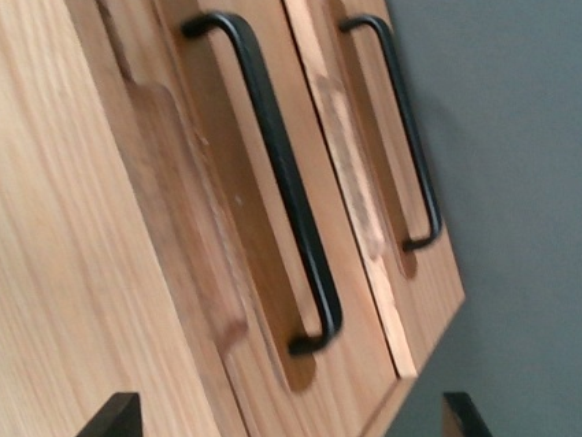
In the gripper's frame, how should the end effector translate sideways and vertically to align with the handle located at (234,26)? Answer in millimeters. Shift 27 millimeters left and 128 millimeters up.
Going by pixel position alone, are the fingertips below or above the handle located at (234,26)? In the photo, the fingertips are below the handle located at (234,26).
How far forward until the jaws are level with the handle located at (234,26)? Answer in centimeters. Approximately 9.1 centimeters.
